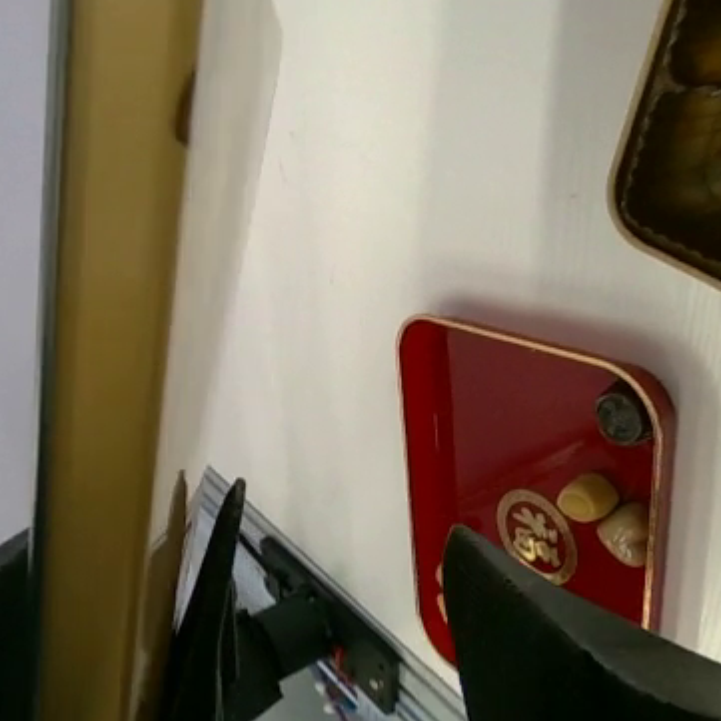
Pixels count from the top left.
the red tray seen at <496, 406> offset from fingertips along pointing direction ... 19.7 centimeters
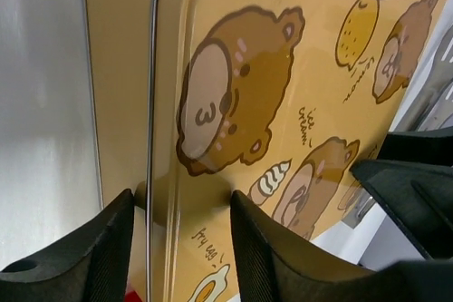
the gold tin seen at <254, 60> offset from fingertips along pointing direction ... 1.5 centimeters
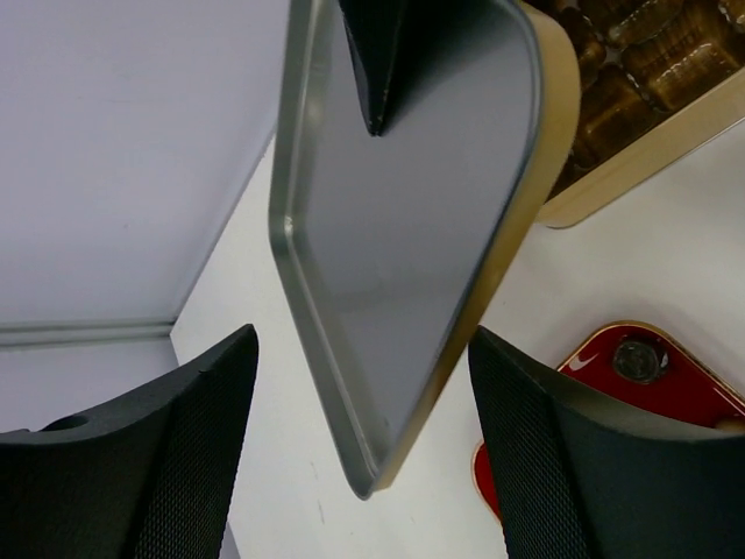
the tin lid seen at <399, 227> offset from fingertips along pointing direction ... 3.5 centimeters
